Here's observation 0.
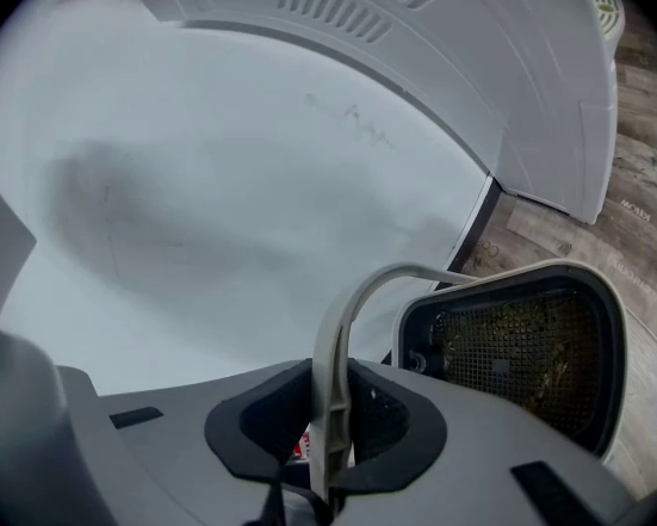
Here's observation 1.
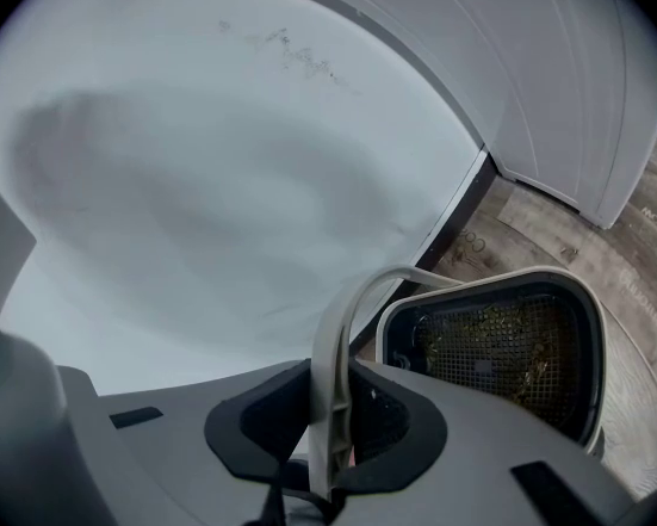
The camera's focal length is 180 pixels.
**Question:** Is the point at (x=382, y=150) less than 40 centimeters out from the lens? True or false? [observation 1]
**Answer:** True.

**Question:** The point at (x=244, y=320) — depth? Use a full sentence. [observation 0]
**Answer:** The point at (x=244, y=320) is at a depth of 35.4 centimeters.

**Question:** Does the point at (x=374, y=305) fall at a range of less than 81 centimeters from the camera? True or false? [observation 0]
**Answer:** True.

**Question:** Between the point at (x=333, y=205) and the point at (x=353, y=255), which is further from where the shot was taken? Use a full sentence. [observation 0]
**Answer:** Measured from the camera, the farther of the point at (x=353, y=255) and the point at (x=333, y=205) is the point at (x=353, y=255).

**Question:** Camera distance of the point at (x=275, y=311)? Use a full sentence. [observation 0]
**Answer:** The point at (x=275, y=311) is at a depth of 36.9 centimeters.

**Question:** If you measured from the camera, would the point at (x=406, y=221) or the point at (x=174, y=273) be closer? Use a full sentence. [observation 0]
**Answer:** For the point at (x=406, y=221) versus the point at (x=174, y=273), closer to the camera is the point at (x=174, y=273).

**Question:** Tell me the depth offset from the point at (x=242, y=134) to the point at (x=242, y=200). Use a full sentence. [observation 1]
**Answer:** Relative to the point at (x=242, y=134), the point at (x=242, y=200) is further back by 4.6 centimeters.

